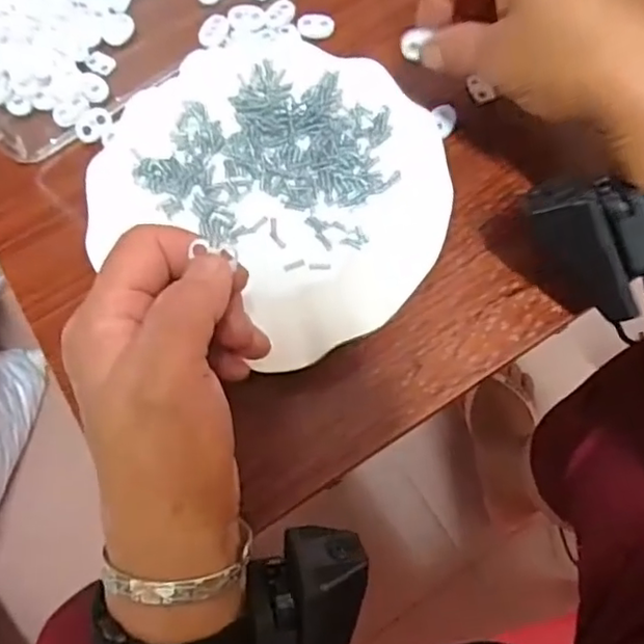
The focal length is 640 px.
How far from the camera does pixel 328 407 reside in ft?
1.02

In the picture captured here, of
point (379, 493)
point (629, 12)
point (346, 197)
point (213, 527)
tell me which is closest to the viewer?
point (213, 527)

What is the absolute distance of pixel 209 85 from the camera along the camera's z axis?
0.36 metres

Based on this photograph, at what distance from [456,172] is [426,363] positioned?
4.40 inches

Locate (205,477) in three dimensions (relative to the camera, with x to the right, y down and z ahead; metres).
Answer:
(-0.038, 0.050, 0.207)

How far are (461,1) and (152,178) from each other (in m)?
0.18

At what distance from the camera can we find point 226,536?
23.0cm

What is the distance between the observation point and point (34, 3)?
1.261 feet

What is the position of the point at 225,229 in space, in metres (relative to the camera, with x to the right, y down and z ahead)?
(-0.052, -0.050, 0.345)

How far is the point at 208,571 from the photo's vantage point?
0.715 ft

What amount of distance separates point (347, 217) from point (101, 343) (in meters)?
0.17

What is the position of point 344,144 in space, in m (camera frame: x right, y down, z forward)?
(0.012, -0.097, 0.352)

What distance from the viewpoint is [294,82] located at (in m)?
0.36

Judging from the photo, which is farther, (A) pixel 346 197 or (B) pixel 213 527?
(A) pixel 346 197

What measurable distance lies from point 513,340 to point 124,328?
19.8 centimetres

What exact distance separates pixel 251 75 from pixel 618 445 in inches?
11.80

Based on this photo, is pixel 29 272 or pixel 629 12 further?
pixel 29 272

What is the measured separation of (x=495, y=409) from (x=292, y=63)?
54.6 centimetres

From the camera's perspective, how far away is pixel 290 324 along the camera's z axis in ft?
1.00

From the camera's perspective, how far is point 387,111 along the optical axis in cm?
34.8

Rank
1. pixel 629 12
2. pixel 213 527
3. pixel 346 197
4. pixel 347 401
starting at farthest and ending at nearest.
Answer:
pixel 346 197 > pixel 347 401 > pixel 629 12 > pixel 213 527

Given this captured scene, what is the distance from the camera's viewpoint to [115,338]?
211 mm

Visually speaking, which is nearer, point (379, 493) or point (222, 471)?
point (222, 471)
